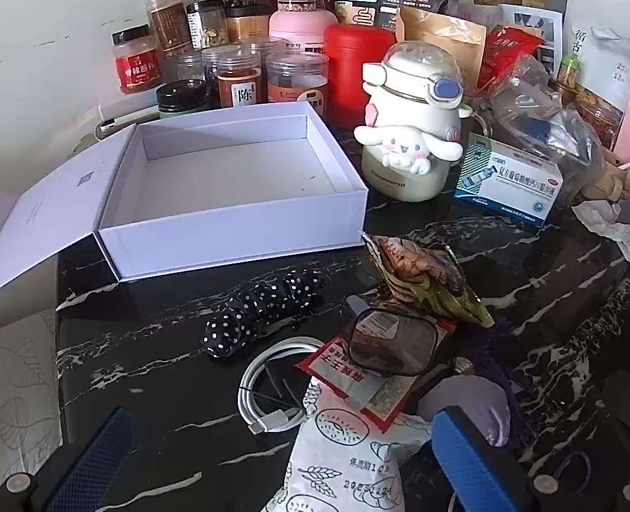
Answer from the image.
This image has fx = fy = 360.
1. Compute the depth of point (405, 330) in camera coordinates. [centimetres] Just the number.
19.5
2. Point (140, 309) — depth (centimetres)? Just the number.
27.3
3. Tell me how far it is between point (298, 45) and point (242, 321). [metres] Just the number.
0.438
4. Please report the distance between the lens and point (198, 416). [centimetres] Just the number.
21.2
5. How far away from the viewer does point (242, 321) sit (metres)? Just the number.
0.244
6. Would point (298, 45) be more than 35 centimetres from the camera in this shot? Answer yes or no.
Yes.
